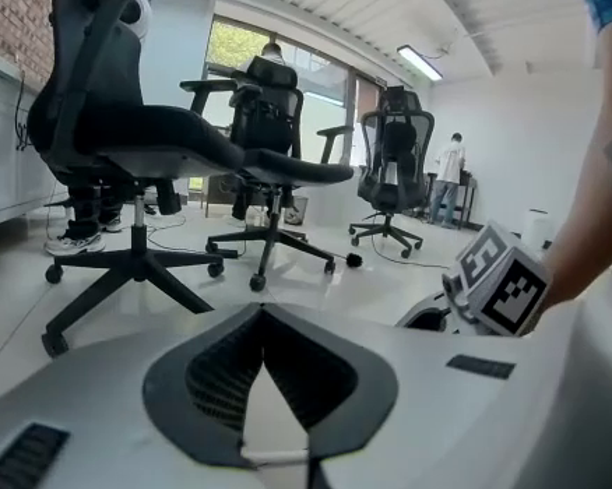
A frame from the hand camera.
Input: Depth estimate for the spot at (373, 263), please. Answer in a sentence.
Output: The z-distance from the camera to the spot at (373, 263) is 1.376 meters.
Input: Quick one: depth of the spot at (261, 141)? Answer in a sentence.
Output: Seen from the camera, the spot at (261, 141) lies at a depth of 1.085 meters.
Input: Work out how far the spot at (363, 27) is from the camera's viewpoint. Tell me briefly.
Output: The scene depth at the spot at (363, 27) is 2.170 meters.
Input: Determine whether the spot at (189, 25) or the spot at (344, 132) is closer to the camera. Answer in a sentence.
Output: From the camera's viewpoint, the closer of the spot at (189, 25) and the spot at (344, 132) is the spot at (344, 132).
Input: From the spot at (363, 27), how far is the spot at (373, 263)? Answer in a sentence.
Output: distance from the spot at (363, 27) to the spot at (373, 263) is roughly 3.431 meters
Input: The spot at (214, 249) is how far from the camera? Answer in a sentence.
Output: From the viewpoint of this photo, the spot at (214, 249) is 1.045 meters away.
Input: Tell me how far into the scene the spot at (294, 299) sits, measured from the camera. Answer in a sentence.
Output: Relative to the camera, the spot at (294, 299) sits at a depth of 0.831 meters.
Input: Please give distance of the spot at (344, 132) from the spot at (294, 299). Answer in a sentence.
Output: As the crow flies, the spot at (344, 132) to the spot at (294, 299) is 0.880 meters.
